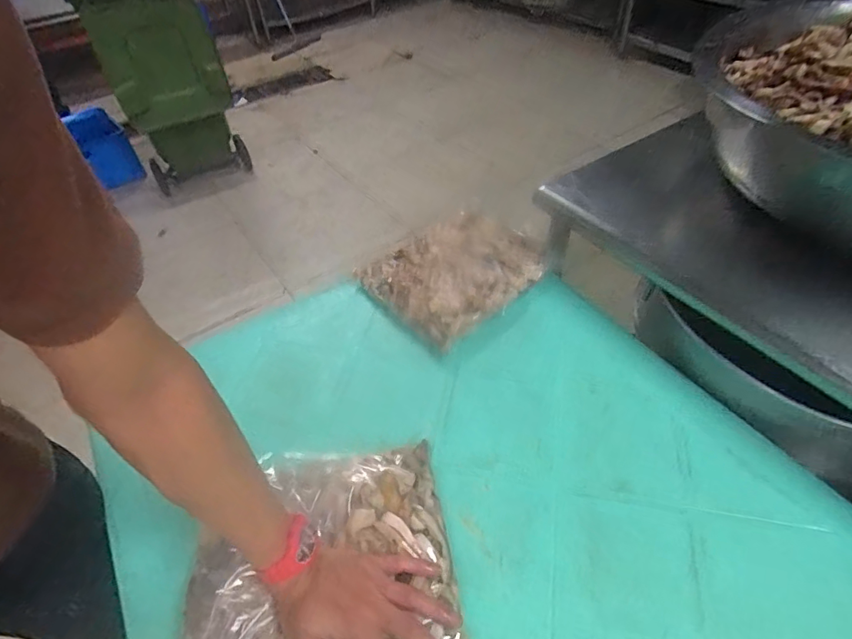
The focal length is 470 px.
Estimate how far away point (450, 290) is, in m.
0.81
